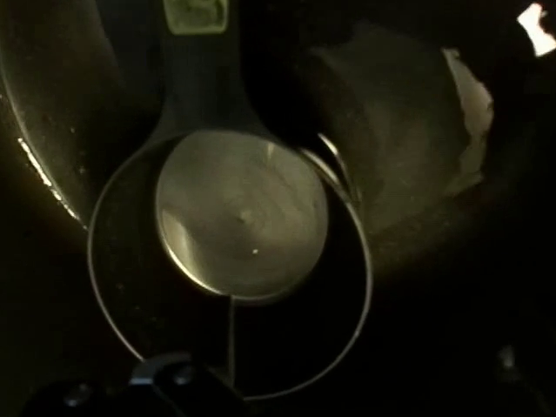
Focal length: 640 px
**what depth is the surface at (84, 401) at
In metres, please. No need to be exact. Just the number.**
0.11

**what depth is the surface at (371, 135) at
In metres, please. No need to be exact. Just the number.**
0.21

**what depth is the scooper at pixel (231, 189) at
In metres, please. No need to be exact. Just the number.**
0.23

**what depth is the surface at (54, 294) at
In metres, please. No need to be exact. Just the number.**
0.19

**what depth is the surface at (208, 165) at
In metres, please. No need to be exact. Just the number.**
0.22

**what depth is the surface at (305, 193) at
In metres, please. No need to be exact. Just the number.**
0.23

